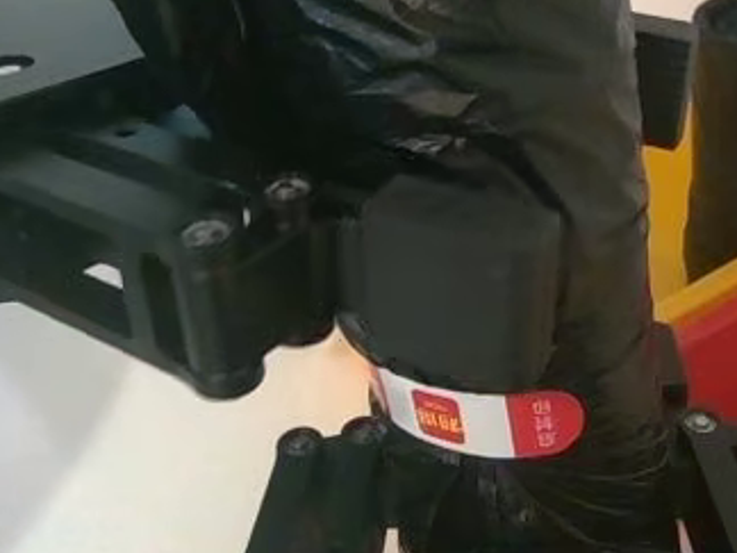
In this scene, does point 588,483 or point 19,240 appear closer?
point 19,240

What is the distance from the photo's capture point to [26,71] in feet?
0.357

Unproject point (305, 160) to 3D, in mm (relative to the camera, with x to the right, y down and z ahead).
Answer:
(-7, -13, 99)

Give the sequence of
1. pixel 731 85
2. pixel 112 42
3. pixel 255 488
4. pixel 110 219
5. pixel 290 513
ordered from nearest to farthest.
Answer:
pixel 110 219 → pixel 112 42 → pixel 290 513 → pixel 731 85 → pixel 255 488

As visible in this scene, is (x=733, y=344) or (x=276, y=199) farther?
(x=733, y=344)

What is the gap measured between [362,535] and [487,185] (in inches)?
2.18

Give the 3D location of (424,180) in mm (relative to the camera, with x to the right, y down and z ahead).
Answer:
(7, -11, 104)

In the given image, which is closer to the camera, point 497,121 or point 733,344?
point 497,121

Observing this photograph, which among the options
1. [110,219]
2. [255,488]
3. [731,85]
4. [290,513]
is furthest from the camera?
[255,488]

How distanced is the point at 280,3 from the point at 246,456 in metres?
0.366

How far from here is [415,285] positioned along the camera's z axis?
4.17 inches

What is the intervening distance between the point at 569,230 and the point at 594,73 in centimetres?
1.9

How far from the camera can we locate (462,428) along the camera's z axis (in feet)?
0.393

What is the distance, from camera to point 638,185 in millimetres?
112

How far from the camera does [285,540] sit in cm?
13.2

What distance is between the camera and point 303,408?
0.446 meters

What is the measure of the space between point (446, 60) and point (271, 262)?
0.095 feet

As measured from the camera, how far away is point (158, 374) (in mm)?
483

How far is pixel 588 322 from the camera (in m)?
0.114

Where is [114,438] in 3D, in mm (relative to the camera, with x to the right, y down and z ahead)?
(-121, 77, 462)

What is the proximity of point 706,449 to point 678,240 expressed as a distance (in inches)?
13.71

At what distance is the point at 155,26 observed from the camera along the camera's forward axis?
0.307ft

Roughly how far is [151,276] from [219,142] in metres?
0.019
